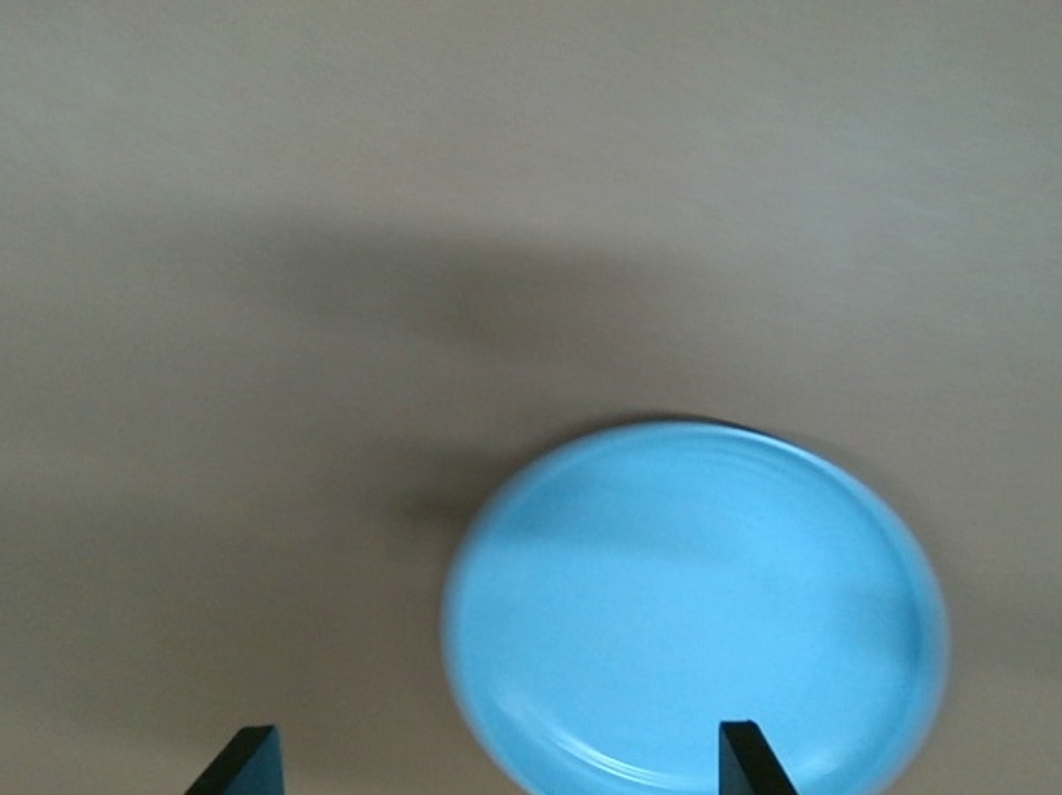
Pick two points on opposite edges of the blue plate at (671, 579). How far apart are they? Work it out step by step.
Real span ≈ 19.9 cm
Edge pixels: (461, 704), (923, 557)
Apparent span = √((923 - 461)² + (704 - 557)²) = 485 px
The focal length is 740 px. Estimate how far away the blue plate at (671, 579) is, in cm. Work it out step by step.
Depth = focal length × real span / apparent span = 740 × 19.9 / 485 = 30.4 cm
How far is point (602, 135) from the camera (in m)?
0.273
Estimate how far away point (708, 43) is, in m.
0.259
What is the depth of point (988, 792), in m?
0.325
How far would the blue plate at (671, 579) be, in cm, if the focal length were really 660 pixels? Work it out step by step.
Depth = focal length × real span / apparent span = 660 × 19.9 / 485 = 27.1 cm
